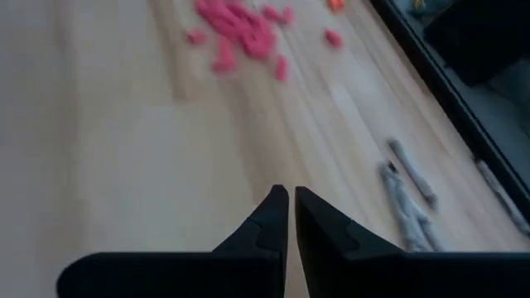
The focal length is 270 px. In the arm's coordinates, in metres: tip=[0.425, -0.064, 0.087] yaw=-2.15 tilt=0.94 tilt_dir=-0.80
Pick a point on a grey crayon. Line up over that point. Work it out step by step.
Grey crayon: at (394, 144)
Going straight down, the gripper lands at: (243, 246)
Error right in the image ≈ 0.149 m
Error up in the image ≈ 0.107 m
Image right, in the arm's axes = (cos(yaw), sin(yaw)) = (cos(-2.15), sin(-2.15)) = (-0.547, -0.837)
Image up, in the arm's axes = (-sin(yaw), cos(yaw)) = (0.837, -0.547)
Move = error right × image right + error up × image up = 0.149 × (-0.547, -0.837) + 0.107 × (0.837, -0.547) = (0.008, -0.183) m
New position = tip + move = (0.425, -0.064) + (0.008, -0.183) = (0.433, -0.247) m
Distance to move = √(0.008² + (-0.183)²) = 0.183 m
Lined up before moving (within 0.02 m)? 0.183 ≥ 0.02, so no
